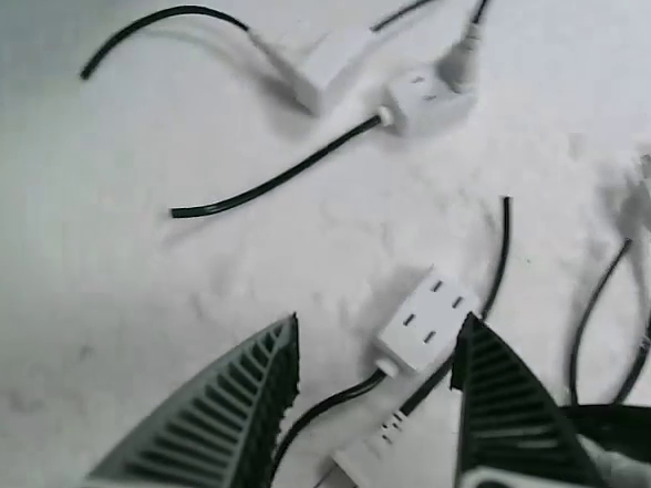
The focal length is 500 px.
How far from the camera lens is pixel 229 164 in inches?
9.70

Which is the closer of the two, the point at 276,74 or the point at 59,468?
the point at 59,468

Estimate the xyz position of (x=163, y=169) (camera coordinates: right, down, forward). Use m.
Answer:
(-0.080, -0.036, 0.245)

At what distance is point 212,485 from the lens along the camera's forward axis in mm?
79

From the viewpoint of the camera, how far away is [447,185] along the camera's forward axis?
0.805 ft

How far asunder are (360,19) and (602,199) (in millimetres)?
150

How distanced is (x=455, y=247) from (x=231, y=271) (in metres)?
0.107

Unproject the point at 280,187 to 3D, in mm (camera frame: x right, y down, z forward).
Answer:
(-22, -28, 246)

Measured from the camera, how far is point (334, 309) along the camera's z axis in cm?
23.5

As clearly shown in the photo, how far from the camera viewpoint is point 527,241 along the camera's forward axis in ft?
0.794

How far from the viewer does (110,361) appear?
232 millimetres

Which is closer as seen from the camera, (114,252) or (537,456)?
(537,456)

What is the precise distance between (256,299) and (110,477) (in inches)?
6.26

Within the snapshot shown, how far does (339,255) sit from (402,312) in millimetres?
40

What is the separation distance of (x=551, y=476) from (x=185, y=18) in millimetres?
262

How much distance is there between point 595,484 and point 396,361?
0.488 feet

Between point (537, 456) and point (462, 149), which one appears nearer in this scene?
point (537, 456)

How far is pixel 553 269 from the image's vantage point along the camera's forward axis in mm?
240

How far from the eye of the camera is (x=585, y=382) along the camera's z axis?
23.2 centimetres

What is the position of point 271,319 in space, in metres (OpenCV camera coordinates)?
(-0.025, 0.035, 0.235)

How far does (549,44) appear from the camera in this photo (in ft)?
0.853

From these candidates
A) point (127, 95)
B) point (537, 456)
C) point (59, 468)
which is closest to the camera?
point (537, 456)

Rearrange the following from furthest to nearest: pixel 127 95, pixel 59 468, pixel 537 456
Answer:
pixel 127 95 > pixel 59 468 > pixel 537 456
